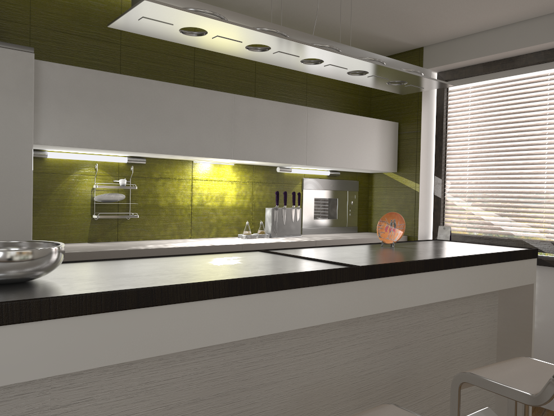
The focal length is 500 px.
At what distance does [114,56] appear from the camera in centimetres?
312

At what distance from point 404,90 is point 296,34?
36.0 inches

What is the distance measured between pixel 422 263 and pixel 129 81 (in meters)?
1.89

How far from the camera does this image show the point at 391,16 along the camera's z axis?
346 centimetres

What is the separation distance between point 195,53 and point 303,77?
39.4 inches

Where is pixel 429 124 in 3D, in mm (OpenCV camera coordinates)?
(1298, -709, 4237)

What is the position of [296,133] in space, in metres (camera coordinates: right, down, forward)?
(0.14, -0.54, 3.62)

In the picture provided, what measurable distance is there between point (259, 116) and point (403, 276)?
1.74 meters

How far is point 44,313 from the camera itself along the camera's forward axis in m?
1.21

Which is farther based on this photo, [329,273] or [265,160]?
[265,160]

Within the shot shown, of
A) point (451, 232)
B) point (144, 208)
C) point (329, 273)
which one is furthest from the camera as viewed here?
point (451, 232)

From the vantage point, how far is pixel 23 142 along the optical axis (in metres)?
2.40

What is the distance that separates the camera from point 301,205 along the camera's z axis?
4.12 meters

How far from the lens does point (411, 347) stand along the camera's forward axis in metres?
2.46

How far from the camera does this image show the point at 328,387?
211 cm

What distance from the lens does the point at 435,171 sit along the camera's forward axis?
424 cm

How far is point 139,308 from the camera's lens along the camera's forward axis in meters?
1.36

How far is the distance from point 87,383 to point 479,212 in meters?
3.34

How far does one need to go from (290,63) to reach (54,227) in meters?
1.72

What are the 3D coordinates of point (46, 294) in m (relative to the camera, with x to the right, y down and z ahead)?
(-0.59, 0.22, 1.29)

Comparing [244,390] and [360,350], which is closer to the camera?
[244,390]

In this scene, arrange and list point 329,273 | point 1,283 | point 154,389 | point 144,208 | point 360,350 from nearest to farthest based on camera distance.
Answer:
point 1,283 < point 154,389 < point 329,273 < point 360,350 < point 144,208

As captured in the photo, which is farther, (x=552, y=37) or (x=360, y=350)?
(x=552, y=37)
